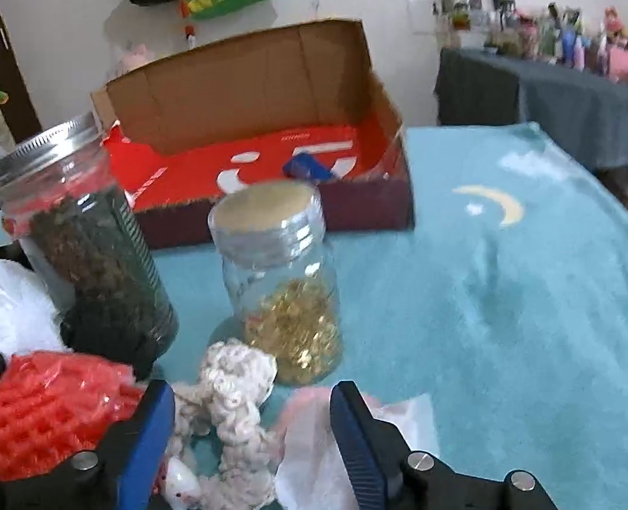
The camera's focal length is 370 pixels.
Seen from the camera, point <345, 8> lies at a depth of 1107 mm.
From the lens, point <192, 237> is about 254 mm away.
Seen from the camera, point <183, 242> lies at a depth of 261 mm.
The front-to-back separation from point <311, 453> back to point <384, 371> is 38 mm.
